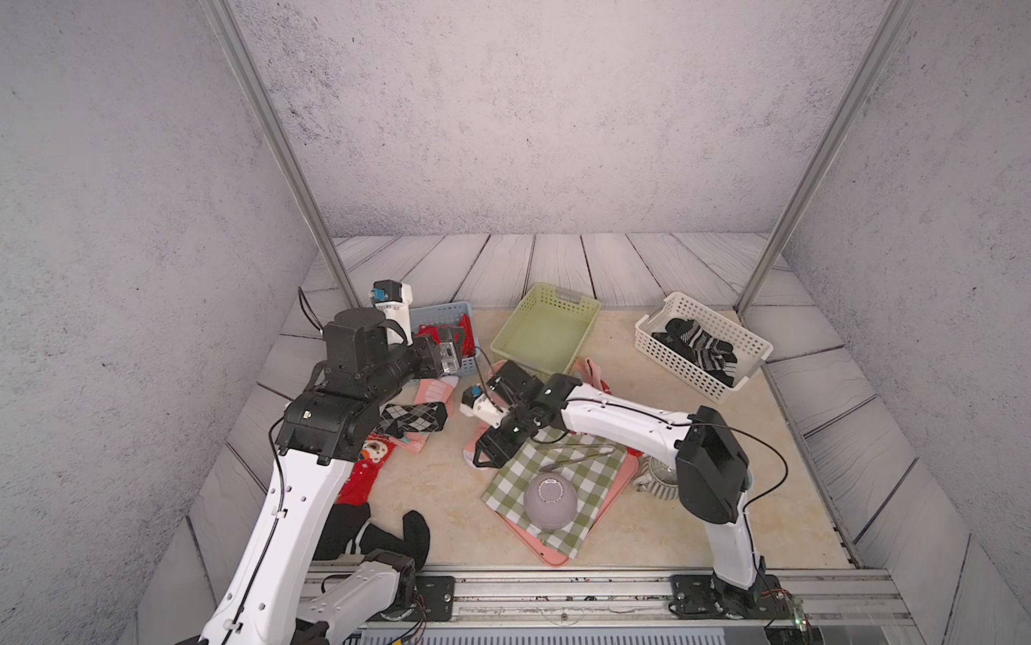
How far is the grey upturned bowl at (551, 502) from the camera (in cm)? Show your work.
Real size ≈ 11.5 cm
Edges: (523, 502), (579, 502)
Apparent size = 579 - 523 = 56 px
Focal length ≈ 410 px
Depth = focal length × real size / apparent size = 410 × 11.5 / 56 = 84.2 cm
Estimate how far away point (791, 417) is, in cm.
104.4
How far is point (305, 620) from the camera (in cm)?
46.2
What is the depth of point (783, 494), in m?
0.873
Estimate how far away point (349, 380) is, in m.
0.461
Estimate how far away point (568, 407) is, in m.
0.600
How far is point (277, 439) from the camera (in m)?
0.420
